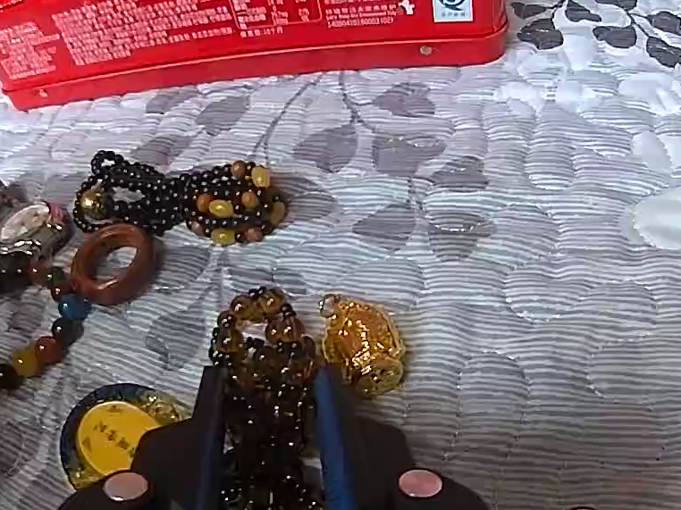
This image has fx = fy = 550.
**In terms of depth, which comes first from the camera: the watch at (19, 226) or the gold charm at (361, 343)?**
gold charm

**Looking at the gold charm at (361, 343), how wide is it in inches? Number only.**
0.8

